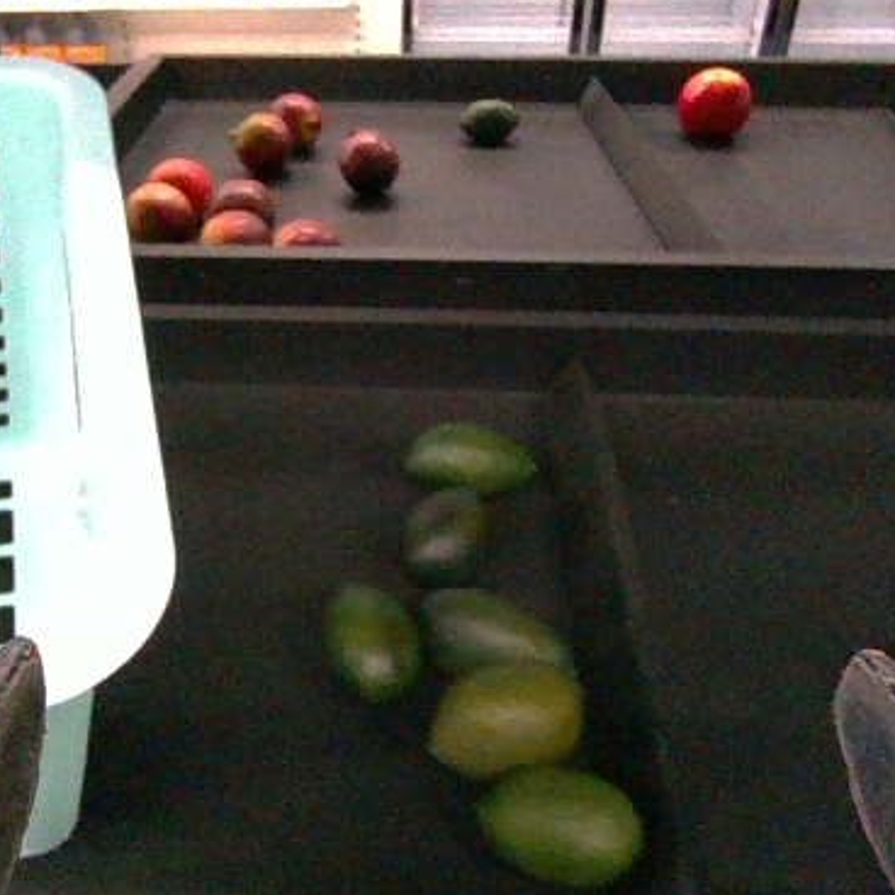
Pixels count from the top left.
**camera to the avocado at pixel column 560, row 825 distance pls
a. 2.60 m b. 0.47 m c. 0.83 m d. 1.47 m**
b

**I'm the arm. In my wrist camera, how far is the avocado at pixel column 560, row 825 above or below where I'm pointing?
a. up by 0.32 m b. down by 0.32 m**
b

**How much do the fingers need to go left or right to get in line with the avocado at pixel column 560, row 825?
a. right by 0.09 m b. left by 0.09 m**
a

